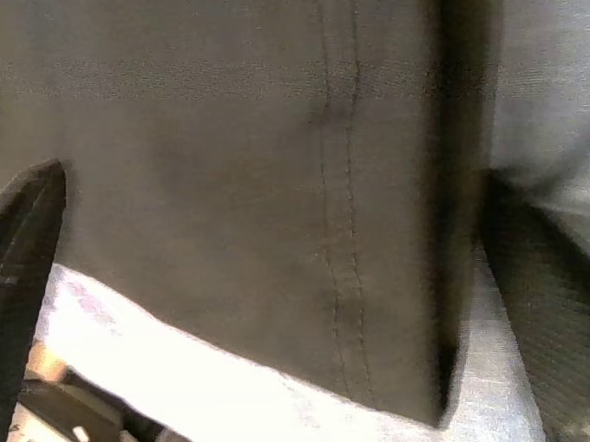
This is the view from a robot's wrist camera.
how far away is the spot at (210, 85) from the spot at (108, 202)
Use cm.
6.4 centimeters.

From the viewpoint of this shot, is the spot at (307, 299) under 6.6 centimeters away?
No.

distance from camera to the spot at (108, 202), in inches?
6.9 inches.

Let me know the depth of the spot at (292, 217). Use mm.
147 millimeters.

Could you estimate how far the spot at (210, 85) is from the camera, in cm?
13.4 centimeters.

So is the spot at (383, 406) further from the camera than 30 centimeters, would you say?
No.

